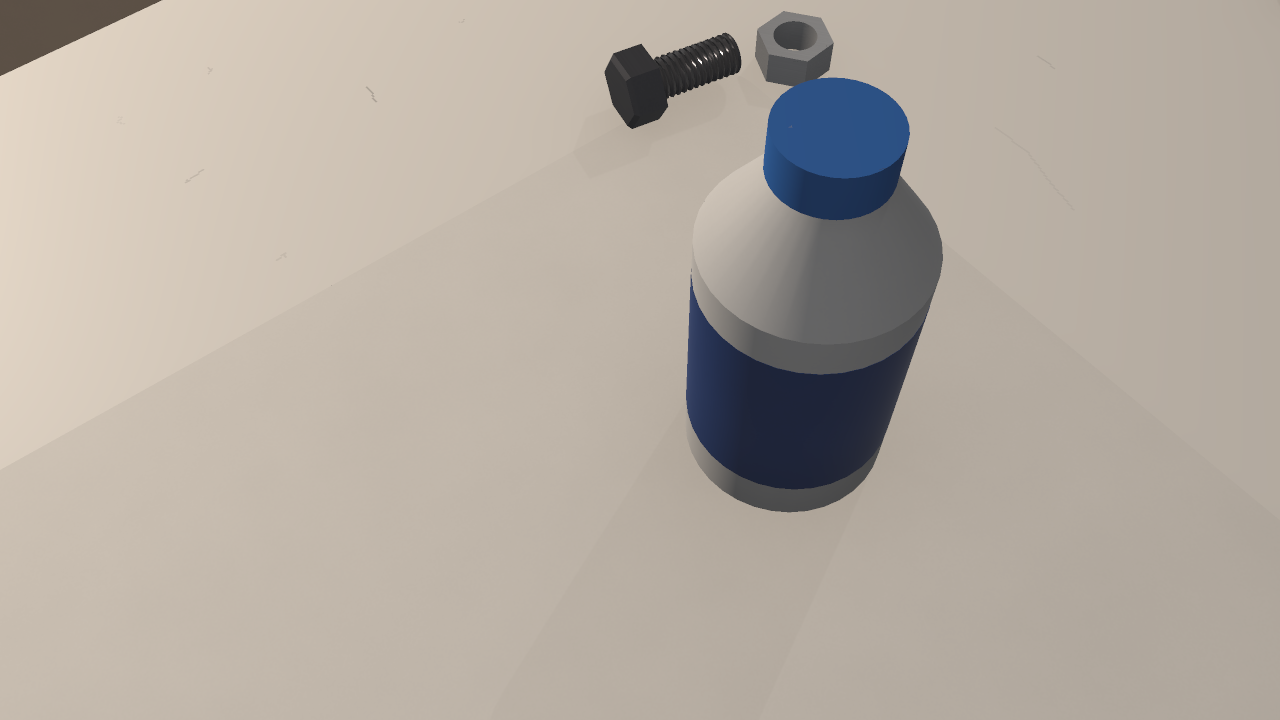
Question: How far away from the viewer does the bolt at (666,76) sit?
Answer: 400mm.

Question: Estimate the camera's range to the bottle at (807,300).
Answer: 244mm.

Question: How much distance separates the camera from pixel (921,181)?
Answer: 392mm.

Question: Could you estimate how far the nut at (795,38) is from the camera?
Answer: 427mm.

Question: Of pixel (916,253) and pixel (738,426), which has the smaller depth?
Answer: Pixel (916,253).

